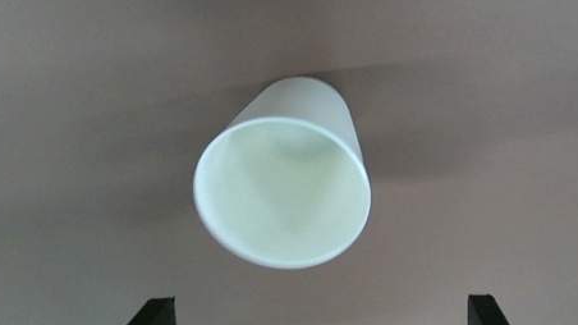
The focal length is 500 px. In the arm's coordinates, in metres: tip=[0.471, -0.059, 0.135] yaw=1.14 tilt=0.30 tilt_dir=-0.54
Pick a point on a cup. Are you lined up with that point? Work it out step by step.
Cup: pixel (293, 207)
Going straight down, the gripper lands at: (338, 149)
Gap right in the picture: about -0.022 m
Gap up in the picture: about -0.020 m
Picture right, in the arm's axes = (cos(yaw), sin(yaw)) = (cos(1.14), sin(1.14)) = (0.418, 0.909)
Picture up, in the arm's axes = (-sin(yaw), cos(yaw)) = (-0.909, 0.418)
Move = gap right * picture right + gap up * picture up = -0.022 * (0.418, 0.909) + (-0.020) * (-0.909, 0.418) = (0.009, -0.028) m
Goal = tip + move = (0.471, -0.059) + (0.009, -0.028) = (0.480, -0.087) m
Distance to move = sqrt(0.009^2 + (-0.028)^2) = 0.029 m
Lined up (within 0.02 m)? 0.029 >= 0.02, so no
